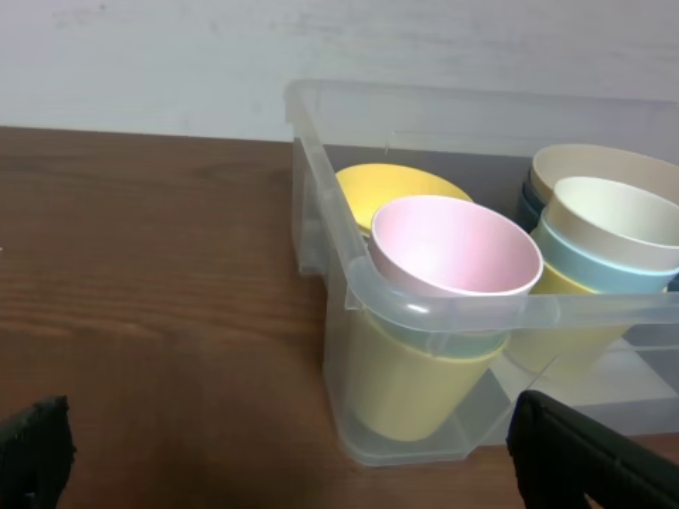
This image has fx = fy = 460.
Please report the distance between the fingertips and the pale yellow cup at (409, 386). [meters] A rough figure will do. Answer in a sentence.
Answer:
It's 0.14 m.
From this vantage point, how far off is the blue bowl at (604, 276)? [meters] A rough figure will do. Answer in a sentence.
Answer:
I'd say 0.25 m.
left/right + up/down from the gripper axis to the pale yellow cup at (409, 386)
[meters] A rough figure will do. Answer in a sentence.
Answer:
Move the gripper 0.06 m right and 0.08 m down.
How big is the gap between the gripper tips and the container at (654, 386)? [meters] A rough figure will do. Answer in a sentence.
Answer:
It measures 0.26 m.
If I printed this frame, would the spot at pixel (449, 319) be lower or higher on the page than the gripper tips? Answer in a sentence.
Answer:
In the frame, the spot at pixel (449, 319) appears higher than the gripper tips.
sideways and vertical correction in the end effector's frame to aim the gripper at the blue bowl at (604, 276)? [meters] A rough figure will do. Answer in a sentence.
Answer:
The in-plane displacement from the gripper axis to the blue bowl at (604, 276) amounts to 0.18 m right and 0.05 m down.
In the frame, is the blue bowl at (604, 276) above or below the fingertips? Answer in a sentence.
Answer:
In the frame, the blue bowl at (604, 276) is above the fingertips.
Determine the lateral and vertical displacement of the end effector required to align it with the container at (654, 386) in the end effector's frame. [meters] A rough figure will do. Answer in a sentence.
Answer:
To center the container at (654, 386) on the tool axis, the gripper moves 0.20 m right and 0.10 m down.
